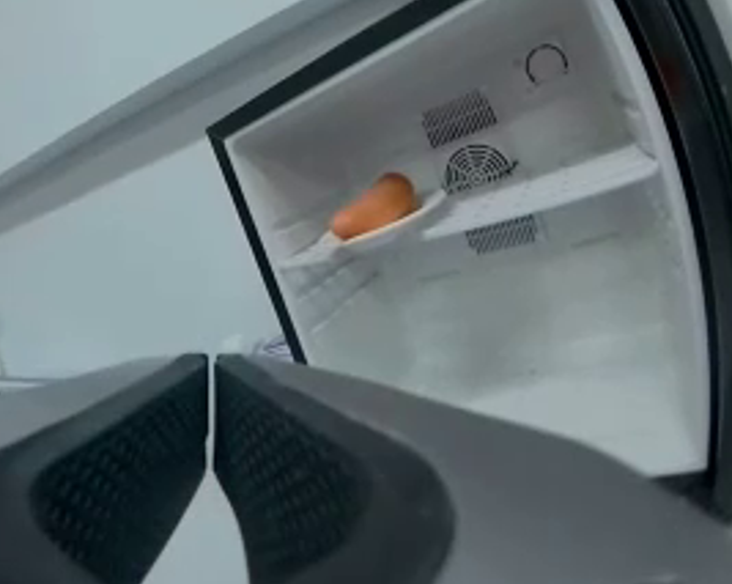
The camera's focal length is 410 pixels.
Q1. What is the depth value of the spot at pixel (196, 267)? A rough figure will do.
A1. Judging by eye, the spot at pixel (196, 267) is 1.07 m from the camera.

Q2. how far away is the spot at pixel (497, 264) from the spot at pixel (217, 237)
A rough figure will do.
A2. Taking depth into account, the spot at pixel (217, 237) and the spot at pixel (497, 264) are 0.72 m apart.

Q3. Any idea how far the spot at pixel (319, 409) is from the spot at pixel (171, 190)? A rough figure will do.
A3. The estimated distance from the spot at pixel (171, 190) to the spot at pixel (319, 409) is 1.08 m.

Q4. Can you tell me whether the spot at pixel (217, 237) or the spot at pixel (497, 264) is closer to the camera?
A4. Between the spot at pixel (217, 237) and the spot at pixel (497, 264), the one closer to the camera is the spot at pixel (497, 264).

